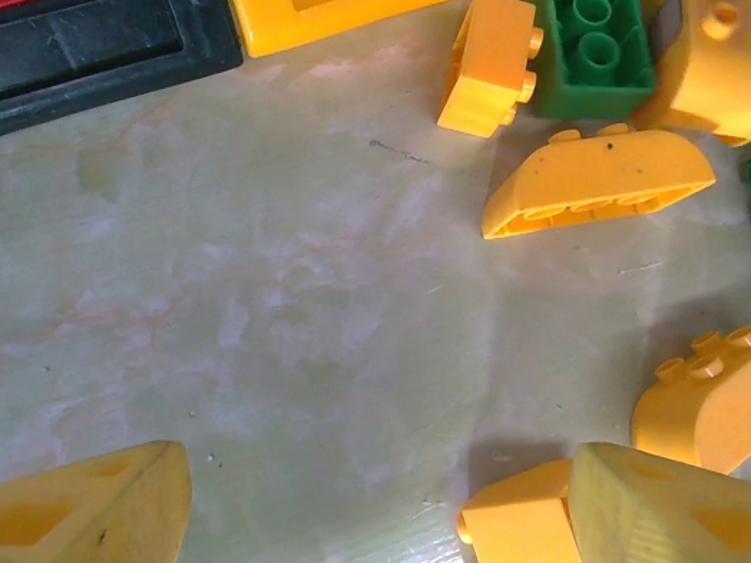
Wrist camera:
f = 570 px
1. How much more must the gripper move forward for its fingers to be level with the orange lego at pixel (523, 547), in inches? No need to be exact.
1
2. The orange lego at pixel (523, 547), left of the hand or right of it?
right
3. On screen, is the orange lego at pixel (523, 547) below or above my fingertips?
below
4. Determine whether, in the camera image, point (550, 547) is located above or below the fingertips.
below
